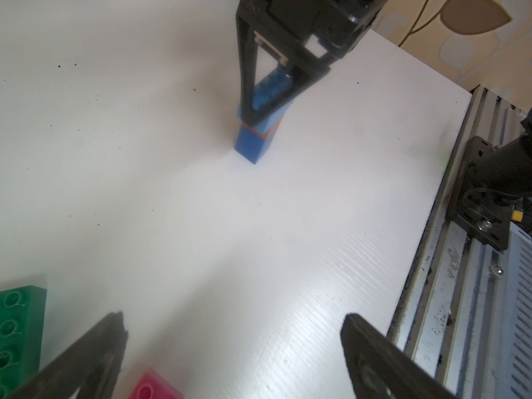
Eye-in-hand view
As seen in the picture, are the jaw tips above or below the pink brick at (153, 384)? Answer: The jaw tips appear above the pink brick at (153, 384) in the picture.
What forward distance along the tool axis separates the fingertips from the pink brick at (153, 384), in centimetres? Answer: The pink brick at (153, 384) lies ahead of the gripper tips, along the gripper axis, by 1.6 centimetres.
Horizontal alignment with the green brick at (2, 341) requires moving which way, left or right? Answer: Relative to my fingers, the green brick at (2, 341) is on my left.
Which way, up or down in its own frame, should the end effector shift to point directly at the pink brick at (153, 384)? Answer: To aim directly at the pink brick at (153, 384), the end effector must shift, in its own frame, down.
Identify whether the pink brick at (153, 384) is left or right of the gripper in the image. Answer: The pink brick at (153, 384) is positioned to the gripper's left.
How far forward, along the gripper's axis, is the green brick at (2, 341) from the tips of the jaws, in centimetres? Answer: The fingertips would come level with the green brick at (2, 341) after a forward move of 2.3 centimetres.
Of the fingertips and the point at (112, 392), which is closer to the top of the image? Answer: The fingertips are nearer the top of the image than the point at (112, 392).
